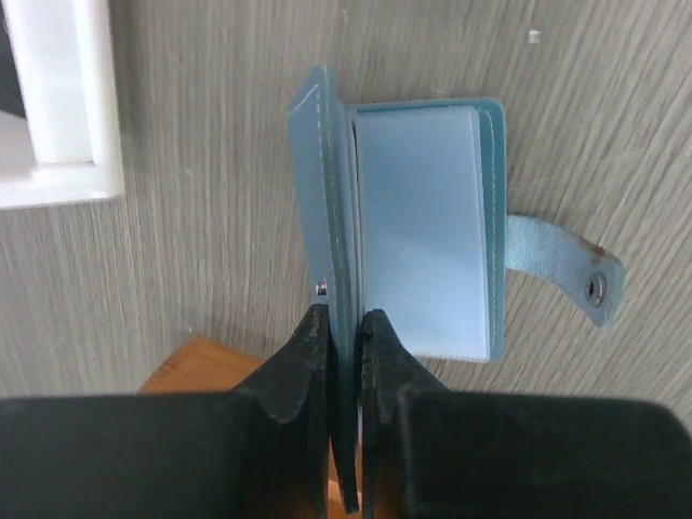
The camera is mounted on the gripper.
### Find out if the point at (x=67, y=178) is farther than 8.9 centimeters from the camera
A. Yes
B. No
A.

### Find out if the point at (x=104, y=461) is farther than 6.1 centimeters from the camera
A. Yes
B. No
B.

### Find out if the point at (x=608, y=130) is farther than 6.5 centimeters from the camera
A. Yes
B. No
A.

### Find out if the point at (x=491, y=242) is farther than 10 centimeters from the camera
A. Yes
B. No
A.

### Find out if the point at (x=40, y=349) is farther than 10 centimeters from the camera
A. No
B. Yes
B.

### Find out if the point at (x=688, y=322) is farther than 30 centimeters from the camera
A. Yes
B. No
B.

